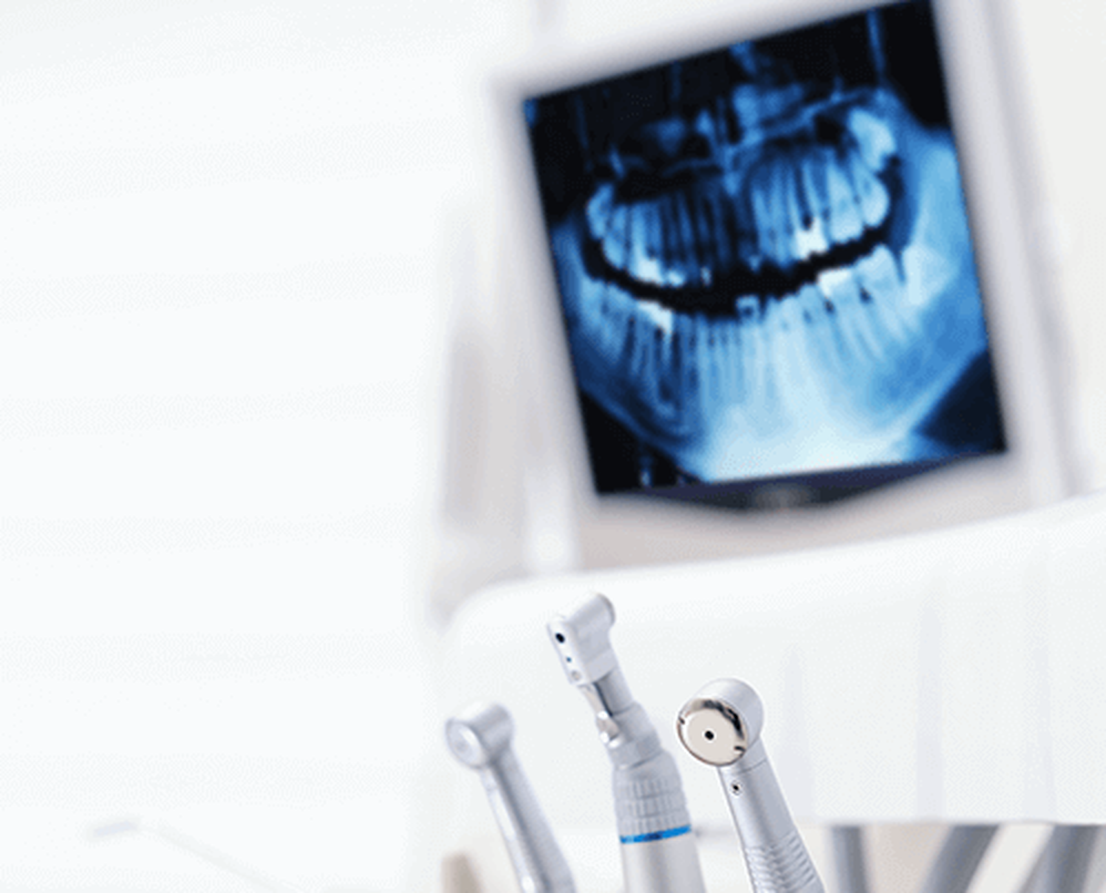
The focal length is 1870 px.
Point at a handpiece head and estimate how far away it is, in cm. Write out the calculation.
Location: (721, 723)
Endpoints: (690, 752), (752, 690)
Size in the image = √((752 − 690)² + (752 − 690)²) = 88 px
Actual size ≈ 1.3 cm
Depth = focal length × actual size ÷ size in the image = 1870 × 1.3 ÷ 88 = 27.6 cm
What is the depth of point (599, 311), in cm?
40.0
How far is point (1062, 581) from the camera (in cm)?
31.8
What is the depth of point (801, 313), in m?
0.37
